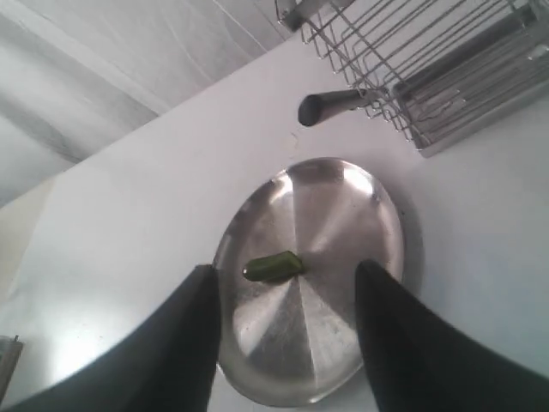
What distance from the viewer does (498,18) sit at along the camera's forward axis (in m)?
0.455

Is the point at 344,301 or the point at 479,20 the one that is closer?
the point at 344,301

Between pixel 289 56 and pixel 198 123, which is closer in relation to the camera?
pixel 289 56

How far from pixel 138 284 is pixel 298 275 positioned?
0.971 feet

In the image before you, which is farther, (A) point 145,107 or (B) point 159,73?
(A) point 145,107

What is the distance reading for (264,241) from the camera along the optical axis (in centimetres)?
49.3

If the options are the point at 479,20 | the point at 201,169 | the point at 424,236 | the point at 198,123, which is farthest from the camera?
the point at 198,123

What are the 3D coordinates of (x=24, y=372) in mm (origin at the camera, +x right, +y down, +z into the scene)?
(-409, 300, 697)

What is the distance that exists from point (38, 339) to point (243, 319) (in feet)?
1.535

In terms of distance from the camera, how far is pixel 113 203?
80.8 cm

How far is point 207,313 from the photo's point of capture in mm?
100

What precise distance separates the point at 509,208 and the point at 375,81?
0.242 meters

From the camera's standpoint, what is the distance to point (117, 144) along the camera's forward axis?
947mm

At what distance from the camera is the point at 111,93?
976 millimetres

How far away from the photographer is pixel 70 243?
2.726 ft

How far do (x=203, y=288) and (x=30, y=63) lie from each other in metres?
0.990

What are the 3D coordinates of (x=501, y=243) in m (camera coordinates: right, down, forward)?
(0.180, 0.043, 0.338)

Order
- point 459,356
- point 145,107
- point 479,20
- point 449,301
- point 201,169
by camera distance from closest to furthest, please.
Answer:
1. point 459,356
2. point 449,301
3. point 479,20
4. point 201,169
5. point 145,107

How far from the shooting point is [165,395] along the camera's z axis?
2.70 inches

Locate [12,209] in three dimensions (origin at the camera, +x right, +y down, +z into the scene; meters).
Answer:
(-0.710, 0.057, 1.158)

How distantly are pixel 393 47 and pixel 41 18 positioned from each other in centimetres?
65.0

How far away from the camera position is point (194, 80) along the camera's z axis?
0.901 meters

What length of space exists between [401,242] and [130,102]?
80.8 cm
